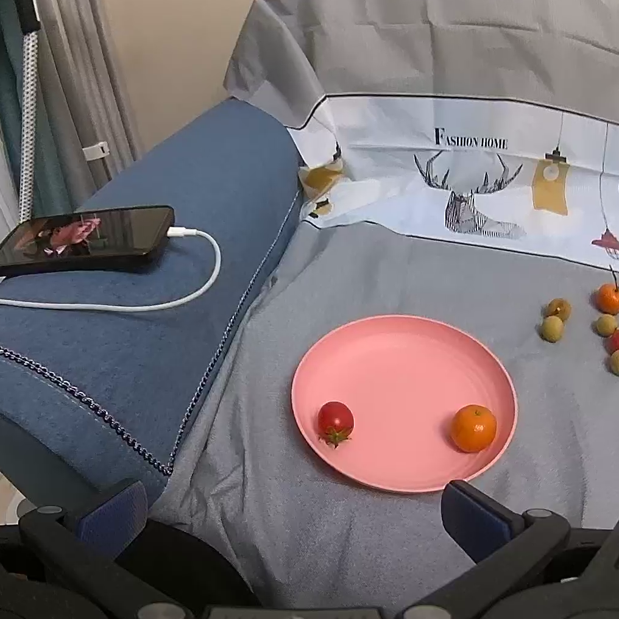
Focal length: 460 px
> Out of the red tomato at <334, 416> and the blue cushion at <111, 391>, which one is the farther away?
the red tomato
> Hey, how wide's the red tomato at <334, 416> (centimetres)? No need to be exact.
3 centimetres
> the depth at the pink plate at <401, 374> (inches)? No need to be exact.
16 inches
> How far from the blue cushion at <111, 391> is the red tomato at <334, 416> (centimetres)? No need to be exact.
18 centimetres
